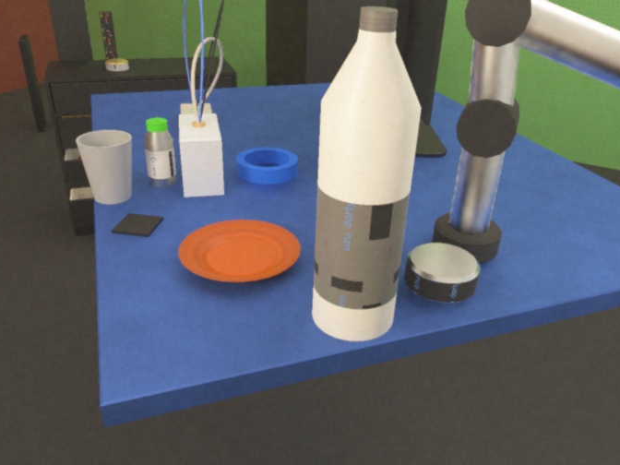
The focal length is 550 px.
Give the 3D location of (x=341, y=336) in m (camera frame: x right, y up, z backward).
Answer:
(0.033, -0.106, -0.562)

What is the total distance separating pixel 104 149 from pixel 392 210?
451 mm

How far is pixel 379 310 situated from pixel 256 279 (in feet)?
0.498

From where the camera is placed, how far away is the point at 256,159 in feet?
3.145

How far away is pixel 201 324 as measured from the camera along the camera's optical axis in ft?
1.900

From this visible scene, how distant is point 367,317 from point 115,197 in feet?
1.465

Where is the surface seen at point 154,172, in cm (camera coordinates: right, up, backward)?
(-23.8, 9.1, -85.4)

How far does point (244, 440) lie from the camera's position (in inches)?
58.30

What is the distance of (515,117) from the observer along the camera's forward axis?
0.611 m

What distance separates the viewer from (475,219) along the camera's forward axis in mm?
683

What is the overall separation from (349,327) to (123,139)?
470mm

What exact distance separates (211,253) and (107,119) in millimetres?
592

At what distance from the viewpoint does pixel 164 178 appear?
860 millimetres

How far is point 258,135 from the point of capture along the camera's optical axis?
43.04 inches

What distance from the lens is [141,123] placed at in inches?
44.49

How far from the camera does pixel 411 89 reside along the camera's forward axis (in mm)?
466

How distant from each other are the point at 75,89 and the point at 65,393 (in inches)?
44.27

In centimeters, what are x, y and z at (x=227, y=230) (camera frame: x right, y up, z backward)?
(-10.8, 0.3, -73.2)
